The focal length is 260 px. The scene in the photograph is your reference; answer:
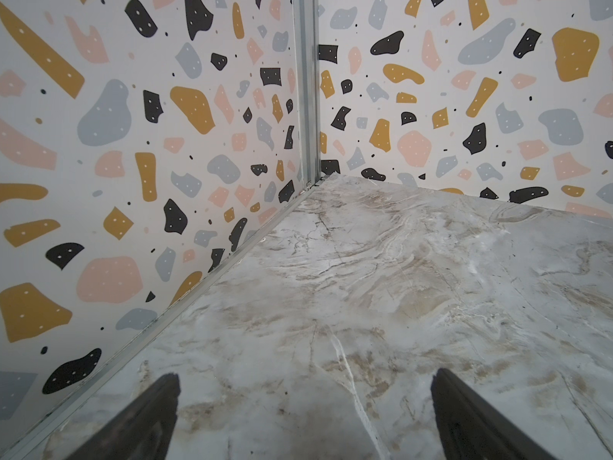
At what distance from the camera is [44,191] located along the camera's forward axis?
0.216 metres

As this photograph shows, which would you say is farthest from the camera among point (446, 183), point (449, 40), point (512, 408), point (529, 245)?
point (446, 183)

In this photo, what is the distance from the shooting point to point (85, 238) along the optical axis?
9.65 inches

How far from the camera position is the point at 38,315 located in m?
0.222

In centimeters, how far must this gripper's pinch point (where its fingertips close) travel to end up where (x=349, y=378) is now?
13.2

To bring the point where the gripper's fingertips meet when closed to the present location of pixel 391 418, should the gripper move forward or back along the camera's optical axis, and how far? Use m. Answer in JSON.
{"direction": "forward", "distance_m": 0.089}

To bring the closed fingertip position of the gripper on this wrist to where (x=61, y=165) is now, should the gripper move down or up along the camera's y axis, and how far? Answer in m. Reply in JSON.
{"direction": "up", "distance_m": 0.107}

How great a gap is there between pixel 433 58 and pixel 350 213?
0.250 m

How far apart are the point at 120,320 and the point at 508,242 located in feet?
1.566

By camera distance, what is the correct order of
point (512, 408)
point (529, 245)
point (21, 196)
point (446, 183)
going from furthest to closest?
point (446, 183) → point (529, 245) → point (21, 196) → point (512, 408)

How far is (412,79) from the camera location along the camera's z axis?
42.8 cm

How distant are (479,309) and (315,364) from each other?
0.169 m

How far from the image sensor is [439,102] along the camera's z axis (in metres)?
0.425

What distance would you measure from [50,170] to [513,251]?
19.13 inches

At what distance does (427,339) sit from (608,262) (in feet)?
0.827

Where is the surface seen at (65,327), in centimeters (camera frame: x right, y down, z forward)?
(-23.1, 8.7, 24.0)

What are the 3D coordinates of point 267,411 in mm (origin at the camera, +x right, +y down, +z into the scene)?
(-30, 128, 189)

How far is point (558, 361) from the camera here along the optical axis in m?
0.208

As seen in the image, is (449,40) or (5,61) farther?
(449,40)

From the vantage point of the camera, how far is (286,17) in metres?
0.430

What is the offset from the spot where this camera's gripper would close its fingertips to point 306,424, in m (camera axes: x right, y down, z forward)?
(0.002, 0.076, 0.089)

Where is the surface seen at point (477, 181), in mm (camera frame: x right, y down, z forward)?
(292, -76, 449)

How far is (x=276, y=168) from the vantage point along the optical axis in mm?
489

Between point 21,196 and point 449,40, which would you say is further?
point 449,40

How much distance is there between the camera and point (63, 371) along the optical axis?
0.796ft

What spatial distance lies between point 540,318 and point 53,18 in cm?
47.8

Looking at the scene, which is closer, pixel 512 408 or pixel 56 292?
pixel 512 408
